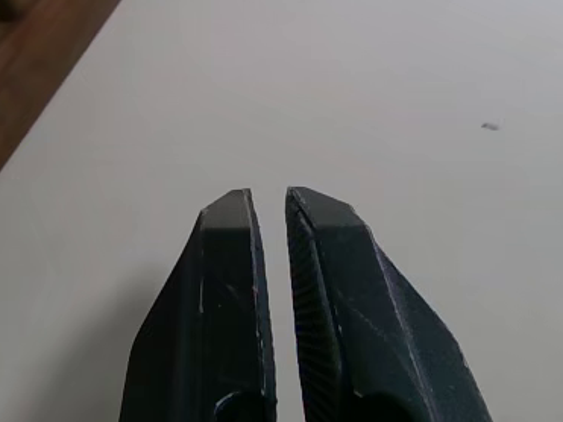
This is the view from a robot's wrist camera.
**Question:** which one closer to camera, pixel (20,143) or pixel (150,362)?
**Answer:** pixel (150,362)

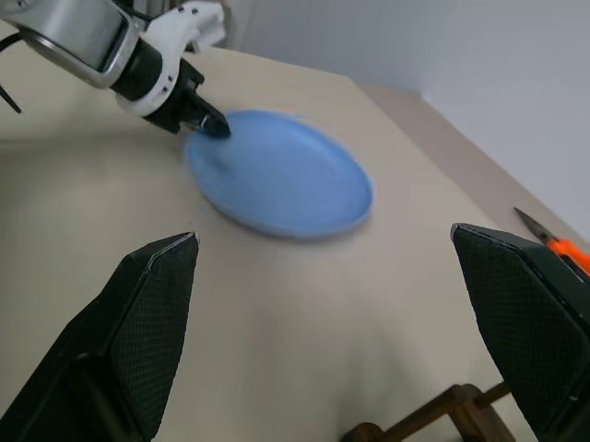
**Question:** which one closer to camera, pixel (311,149) or pixel (187,269)?
**Answer:** pixel (187,269)

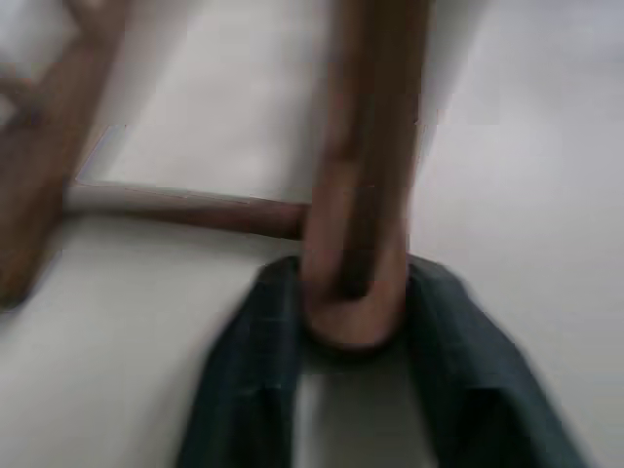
**Question:** which one closer to camera, pixel (559,422) or pixel (234,109)?
**Answer:** pixel (559,422)

